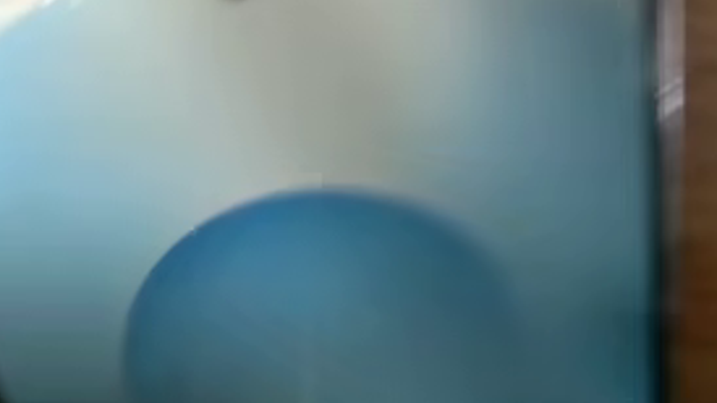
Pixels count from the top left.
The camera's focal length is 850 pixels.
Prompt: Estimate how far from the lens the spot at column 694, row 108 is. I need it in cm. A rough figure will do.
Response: Roughly 9 cm.

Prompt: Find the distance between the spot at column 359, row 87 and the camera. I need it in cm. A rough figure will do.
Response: Roughly 7 cm.

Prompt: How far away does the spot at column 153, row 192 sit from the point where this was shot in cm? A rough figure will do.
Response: Roughly 8 cm.

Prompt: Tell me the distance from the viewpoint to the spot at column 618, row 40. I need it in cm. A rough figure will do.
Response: Roughly 7 cm.

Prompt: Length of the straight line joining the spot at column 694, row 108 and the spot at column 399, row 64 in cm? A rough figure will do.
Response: Roughly 3 cm.

